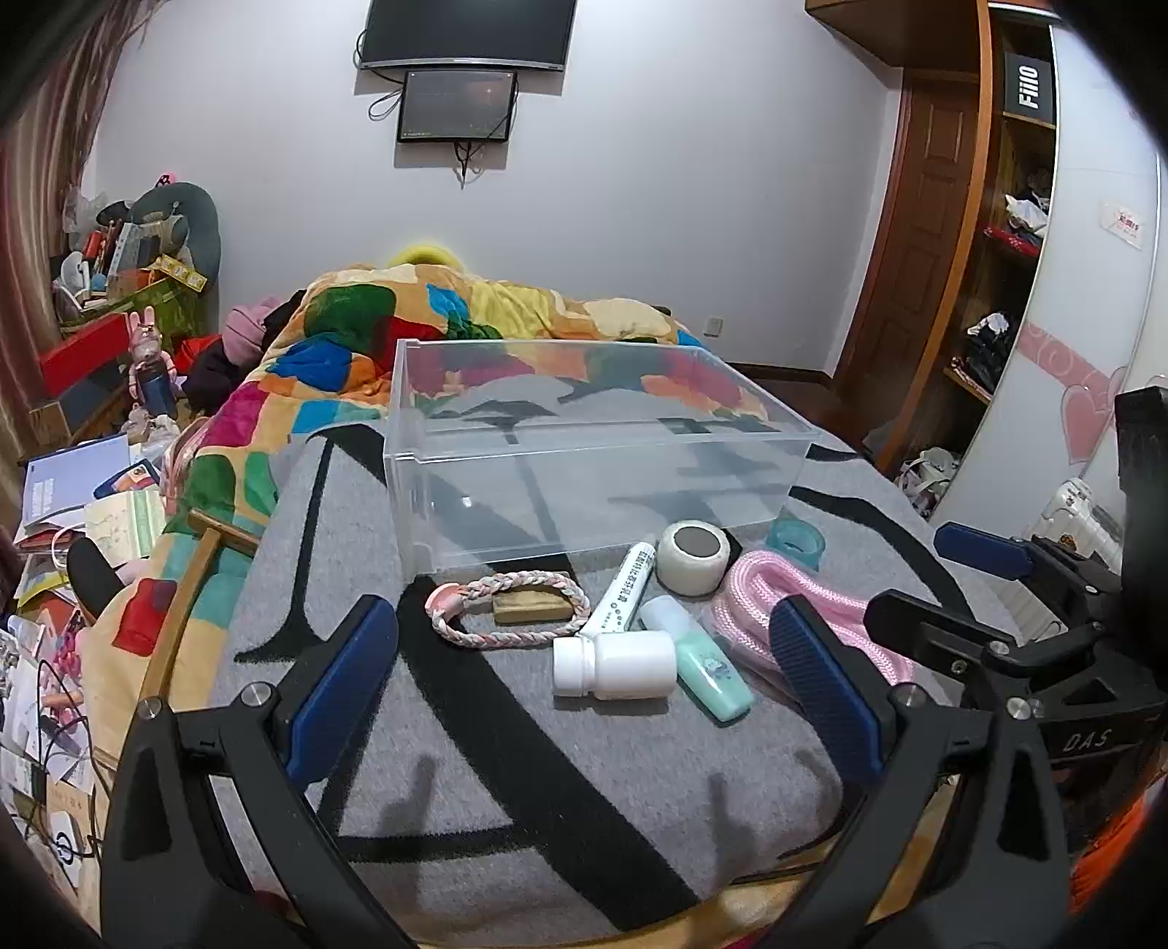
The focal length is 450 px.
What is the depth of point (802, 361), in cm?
231.0
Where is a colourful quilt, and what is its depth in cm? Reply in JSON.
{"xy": [438, 322], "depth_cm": 73.1}
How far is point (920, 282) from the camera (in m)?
1.563
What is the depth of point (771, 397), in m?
0.302
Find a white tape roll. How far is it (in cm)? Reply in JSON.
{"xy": [691, 557], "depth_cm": 22.0}
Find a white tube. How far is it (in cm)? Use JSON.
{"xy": [624, 588], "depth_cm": 21.5}
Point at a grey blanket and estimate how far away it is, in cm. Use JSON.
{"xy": [511, 767], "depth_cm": 14.1}
